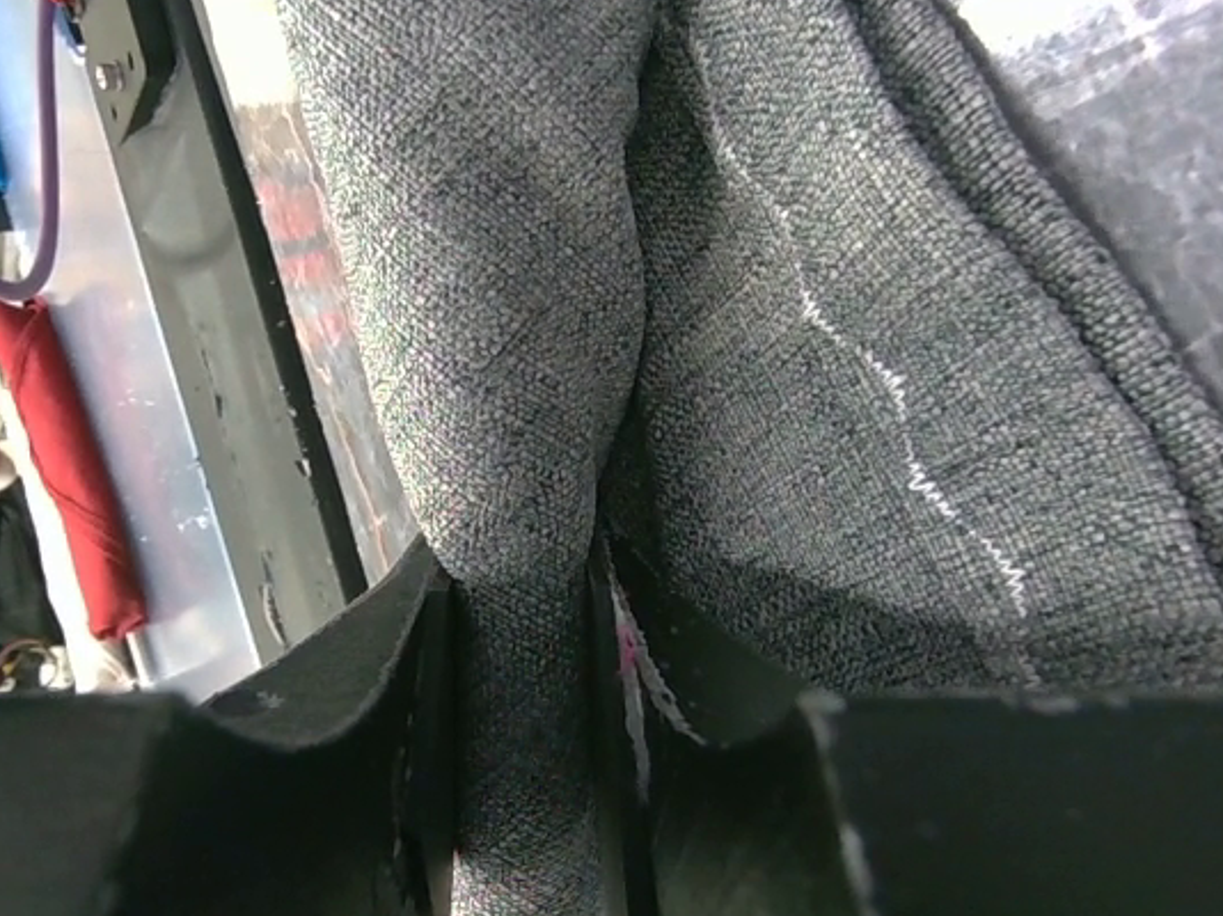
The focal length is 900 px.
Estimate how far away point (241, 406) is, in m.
0.304
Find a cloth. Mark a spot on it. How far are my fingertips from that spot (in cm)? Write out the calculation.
Where the fingertips would meet: at (526, 532), depth ≈ 14.9 cm
Cloth: at (717, 273), depth ≈ 11.4 cm
Ahead = object depth − fingertip depth = 11.4 − 14.9 = -3.5 cm
Right of the fingertips ≈ 2.5 cm
Down from the fingertips ≈ -3.8 cm
Total distance = √(ahead² + right² + down²) = √((-3.5)² + 2.5² + (-3.8)²) = 5.7 cm
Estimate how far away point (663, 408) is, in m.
0.125
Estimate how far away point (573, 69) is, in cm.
10.3
